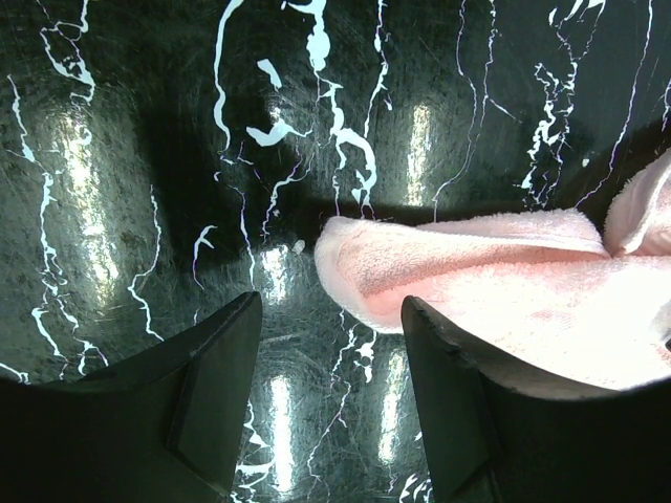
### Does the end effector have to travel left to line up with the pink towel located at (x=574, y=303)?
no

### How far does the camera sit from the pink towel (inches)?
approx. 7.9 in

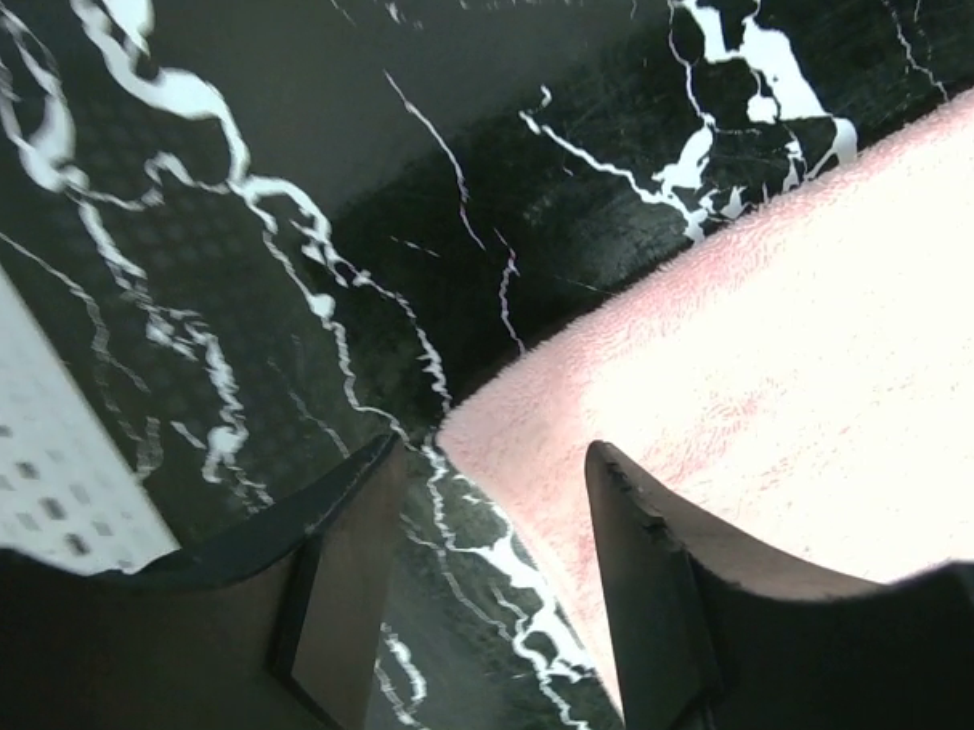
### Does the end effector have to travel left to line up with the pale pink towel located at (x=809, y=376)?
no

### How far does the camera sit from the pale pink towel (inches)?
approx. 6.9 in

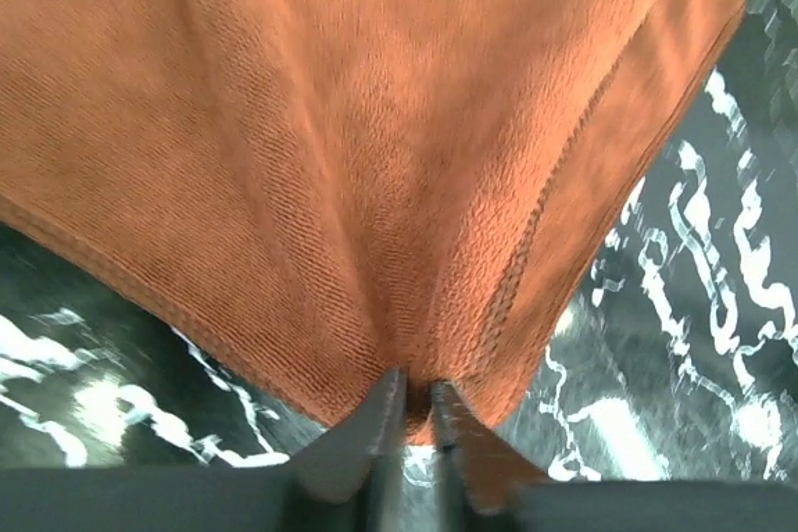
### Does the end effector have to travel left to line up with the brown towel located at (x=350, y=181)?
yes

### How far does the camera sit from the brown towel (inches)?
approx. 6.8 in

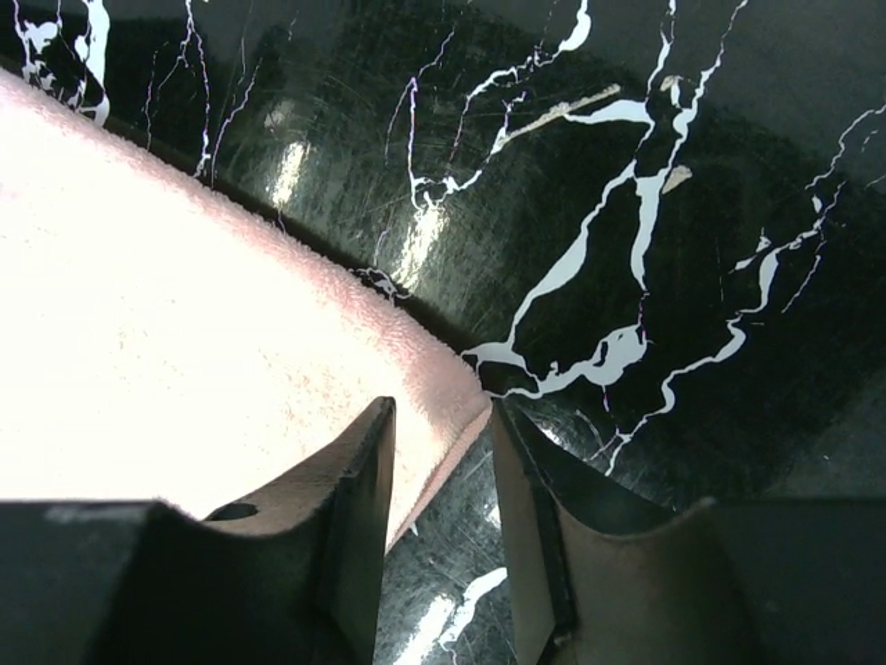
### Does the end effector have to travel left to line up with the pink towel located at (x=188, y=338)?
yes

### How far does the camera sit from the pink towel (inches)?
approx. 8.1 in

